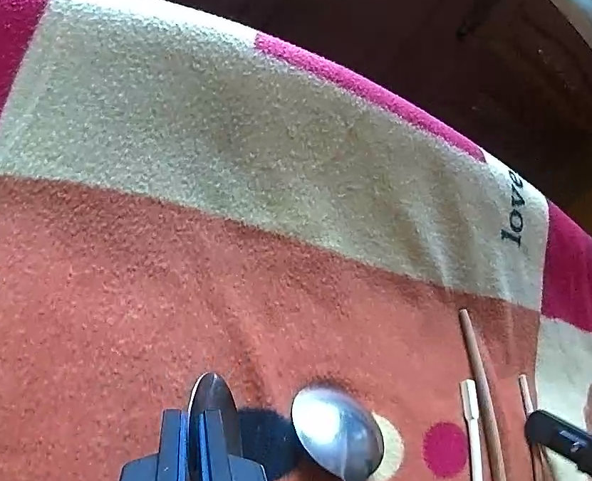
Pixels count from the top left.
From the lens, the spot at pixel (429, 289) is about 23.1 cm away.
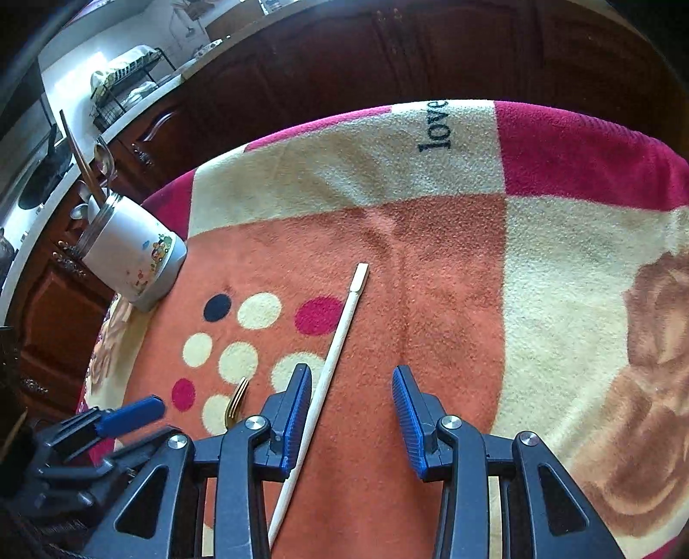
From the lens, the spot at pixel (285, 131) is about 21.7 cm away.
